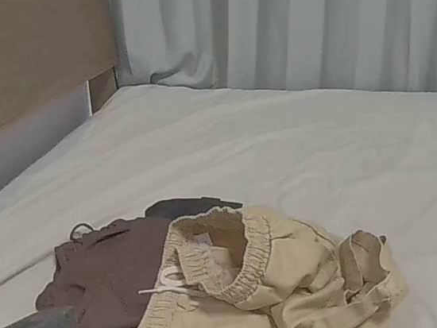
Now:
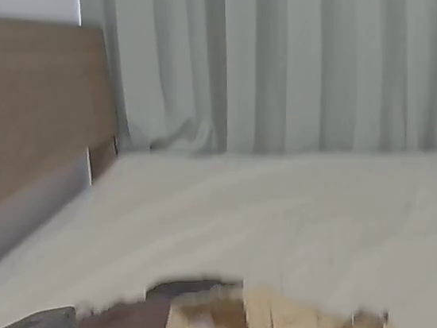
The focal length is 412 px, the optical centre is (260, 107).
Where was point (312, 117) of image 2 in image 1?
[314, 54]
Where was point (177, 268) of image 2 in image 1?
[176, 190]
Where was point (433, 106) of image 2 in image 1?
[435, 47]
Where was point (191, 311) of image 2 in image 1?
[189, 229]
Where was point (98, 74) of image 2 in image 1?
[99, 6]
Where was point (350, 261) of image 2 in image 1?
[348, 190]
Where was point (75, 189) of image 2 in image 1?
[75, 119]
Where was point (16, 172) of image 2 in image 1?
[16, 101]
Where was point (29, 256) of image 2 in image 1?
[30, 183]
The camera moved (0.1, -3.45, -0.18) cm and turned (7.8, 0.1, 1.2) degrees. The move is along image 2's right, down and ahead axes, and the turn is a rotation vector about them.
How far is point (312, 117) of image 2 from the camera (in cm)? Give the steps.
Match in image 1: (314, 54)
Lens distortion: small
Corrected for the turn = (314, 54) rotated by (-7.8, -0.1, -1.2) degrees = (312, 109)
Shift in y = 109 - 117 = -8 px, too small to triangulate
Depth ~ 149.9 cm
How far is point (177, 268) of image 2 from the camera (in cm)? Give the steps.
Match in image 1: (176, 190)
Lens distortion: too large to triangulate
Depth ~ 71.8 cm
